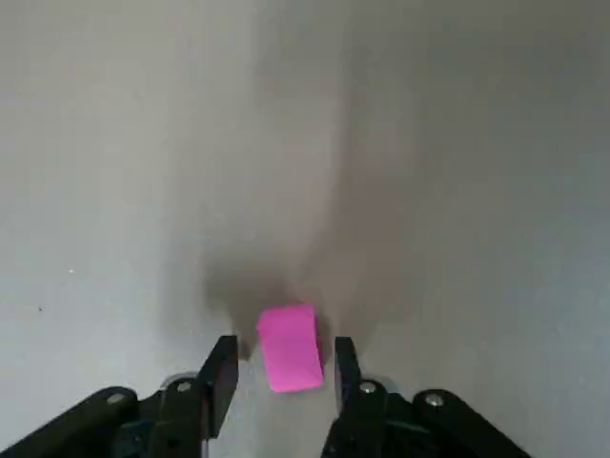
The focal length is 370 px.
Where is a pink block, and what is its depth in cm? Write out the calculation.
Pixel: (287, 328)
Endpoints: (284, 307), (296, 390)
Apparent span = √((296 − 284)² + (390 − 307)²) = 84 px
Real span ≈ 3.5 cm
Depth = focal length × real span ÷ apparent span = 370 × 3.5 ÷ 84 = 15.4 cm
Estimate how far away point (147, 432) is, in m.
0.08
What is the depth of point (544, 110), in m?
0.14
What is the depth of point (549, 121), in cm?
14.4
